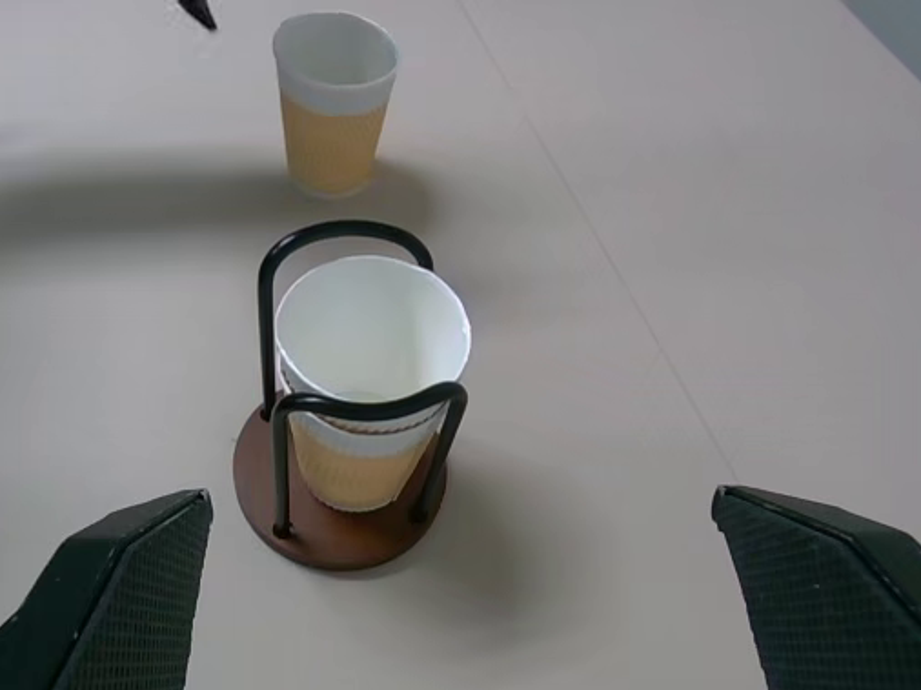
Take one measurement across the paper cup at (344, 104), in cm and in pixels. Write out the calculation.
True span ~ 5.9 cm
Opposite edges: (281, 104), (386, 104)
Apparent span = 386 - 281 = 105 px
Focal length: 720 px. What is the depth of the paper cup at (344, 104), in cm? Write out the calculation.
Depth = focal length * true span / apparent span = 720 * 5.9 / 105 = 40.5 cm
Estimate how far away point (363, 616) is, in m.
0.317
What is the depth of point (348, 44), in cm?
40.6
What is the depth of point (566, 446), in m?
0.374
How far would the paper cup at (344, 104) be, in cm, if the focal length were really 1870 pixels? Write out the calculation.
Depth = focal length * true span / apparent span = 1870 * 5.9 / 105 = 105.1 cm
